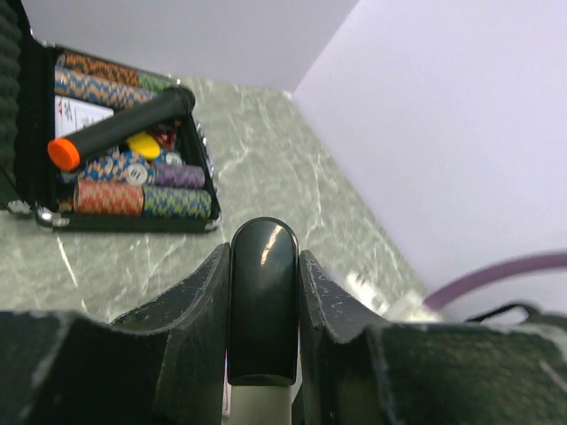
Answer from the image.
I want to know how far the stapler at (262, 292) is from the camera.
Roughly 9.6 centimetres.
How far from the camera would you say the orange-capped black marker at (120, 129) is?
Roughly 41.8 centimetres.
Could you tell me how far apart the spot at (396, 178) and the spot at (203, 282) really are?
Roughly 71.8 centimetres.
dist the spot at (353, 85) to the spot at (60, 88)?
Roughly 59.0 centimetres.
